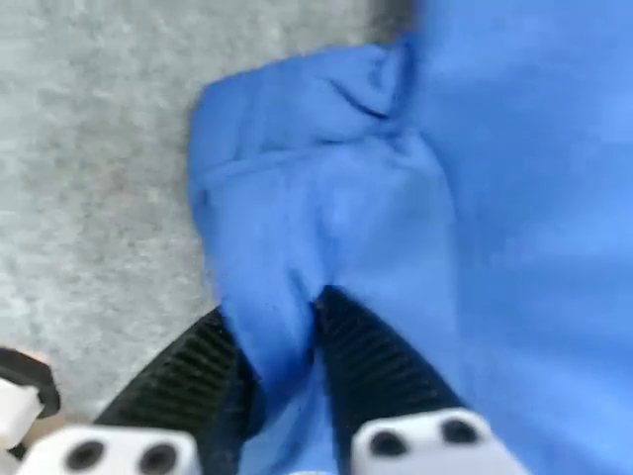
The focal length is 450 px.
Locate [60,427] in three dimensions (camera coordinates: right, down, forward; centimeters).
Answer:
(-8.5, 6.7, 15.3)

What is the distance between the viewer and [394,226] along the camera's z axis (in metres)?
0.104

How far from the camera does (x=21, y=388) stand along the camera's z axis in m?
0.139

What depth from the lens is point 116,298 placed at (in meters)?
0.125

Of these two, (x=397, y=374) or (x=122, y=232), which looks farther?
(x=122, y=232)

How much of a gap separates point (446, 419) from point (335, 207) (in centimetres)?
4.8

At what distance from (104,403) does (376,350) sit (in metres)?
0.099

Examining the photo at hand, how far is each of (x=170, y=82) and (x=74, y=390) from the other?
0.347ft

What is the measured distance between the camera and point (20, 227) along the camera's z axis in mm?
114

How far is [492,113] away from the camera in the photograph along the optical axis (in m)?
0.091

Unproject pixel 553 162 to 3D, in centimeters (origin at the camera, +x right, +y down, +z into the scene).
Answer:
(5.0, -1.4, 9.3)

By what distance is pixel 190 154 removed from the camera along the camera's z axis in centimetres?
10.0

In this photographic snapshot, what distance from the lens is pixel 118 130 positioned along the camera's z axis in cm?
10.1

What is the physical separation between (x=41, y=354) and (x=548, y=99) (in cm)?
15.1

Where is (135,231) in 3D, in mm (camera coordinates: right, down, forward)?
(-44, 0, 114)

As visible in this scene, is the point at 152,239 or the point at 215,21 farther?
the point at 152,239

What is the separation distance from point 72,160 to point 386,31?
0.075 m

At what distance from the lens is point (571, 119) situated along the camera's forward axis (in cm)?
8.9

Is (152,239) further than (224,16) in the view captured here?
Yes

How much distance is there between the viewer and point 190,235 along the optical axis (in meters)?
0.114
